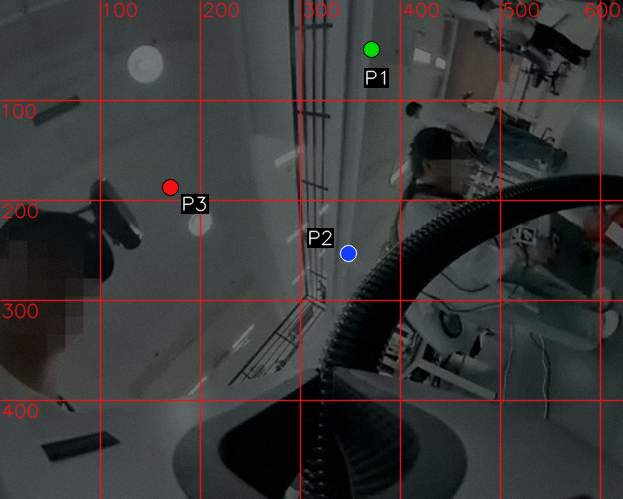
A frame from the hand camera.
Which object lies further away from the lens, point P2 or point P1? point P2
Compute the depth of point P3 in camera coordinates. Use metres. 4.38
